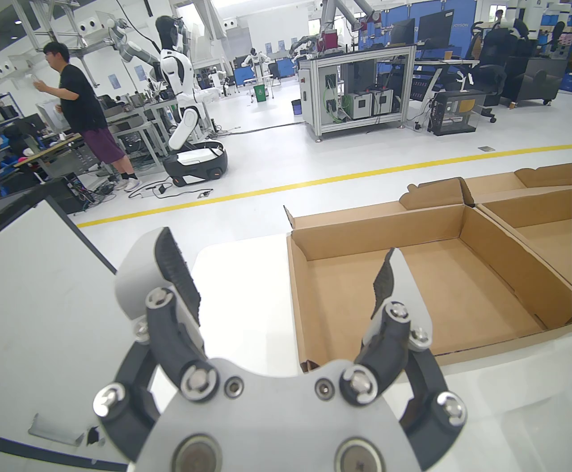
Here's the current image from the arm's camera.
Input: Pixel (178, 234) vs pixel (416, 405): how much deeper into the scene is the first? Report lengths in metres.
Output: 1.73
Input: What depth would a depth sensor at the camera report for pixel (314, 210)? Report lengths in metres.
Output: 1.72
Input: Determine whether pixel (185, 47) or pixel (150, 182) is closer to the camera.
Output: pixel (185, 47)
